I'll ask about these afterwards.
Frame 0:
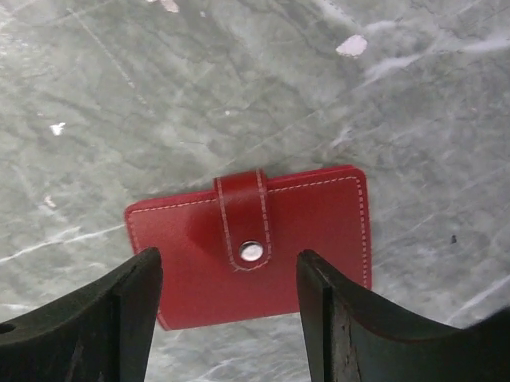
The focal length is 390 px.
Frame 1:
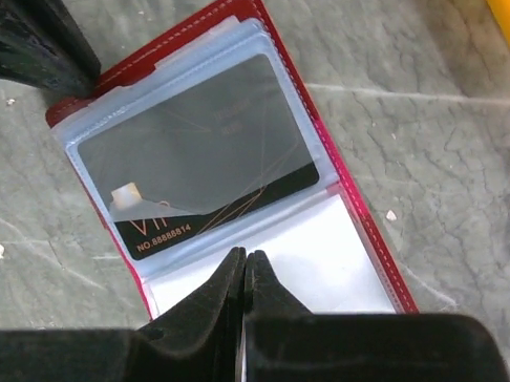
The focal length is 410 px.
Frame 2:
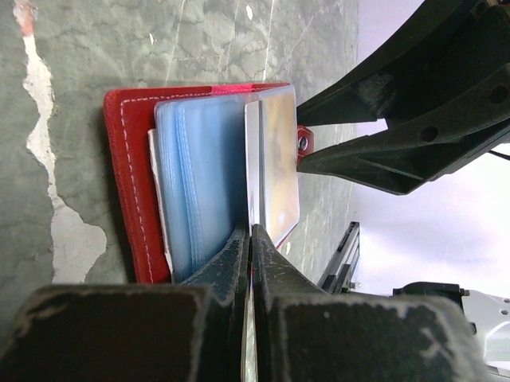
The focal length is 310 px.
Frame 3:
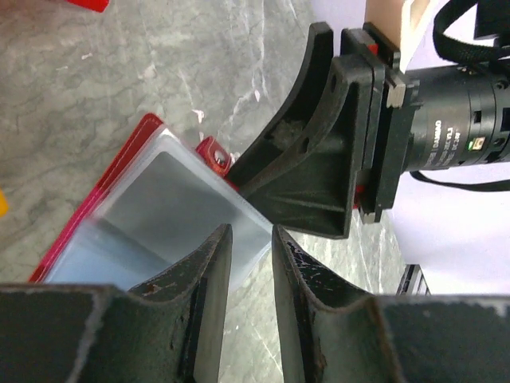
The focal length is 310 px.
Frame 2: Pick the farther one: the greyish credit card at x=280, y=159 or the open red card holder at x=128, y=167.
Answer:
the greyish credit card
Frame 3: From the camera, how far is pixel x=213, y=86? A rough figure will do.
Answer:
about 244 mm
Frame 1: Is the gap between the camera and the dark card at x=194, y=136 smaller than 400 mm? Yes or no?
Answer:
yes
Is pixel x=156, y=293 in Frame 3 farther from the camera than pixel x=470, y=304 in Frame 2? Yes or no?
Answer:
no
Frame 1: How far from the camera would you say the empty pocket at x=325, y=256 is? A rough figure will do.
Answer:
about 165 mm
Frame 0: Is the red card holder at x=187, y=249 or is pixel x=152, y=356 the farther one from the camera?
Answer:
pixel x=152, y=356
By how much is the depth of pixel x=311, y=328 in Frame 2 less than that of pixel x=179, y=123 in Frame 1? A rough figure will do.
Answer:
135 mm
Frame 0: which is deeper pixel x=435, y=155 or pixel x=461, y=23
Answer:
pixel x=435, y=155
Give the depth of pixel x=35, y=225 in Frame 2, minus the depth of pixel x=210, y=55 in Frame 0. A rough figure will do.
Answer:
-81 mm
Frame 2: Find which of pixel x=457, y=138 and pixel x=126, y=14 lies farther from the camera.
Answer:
pixel x=457, y=138
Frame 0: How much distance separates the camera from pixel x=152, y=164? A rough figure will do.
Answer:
about 170 mm
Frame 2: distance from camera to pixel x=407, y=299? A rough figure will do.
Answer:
about 31 mm
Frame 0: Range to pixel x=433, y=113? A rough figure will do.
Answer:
about 168 mm
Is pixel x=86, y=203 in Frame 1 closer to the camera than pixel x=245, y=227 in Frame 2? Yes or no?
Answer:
no
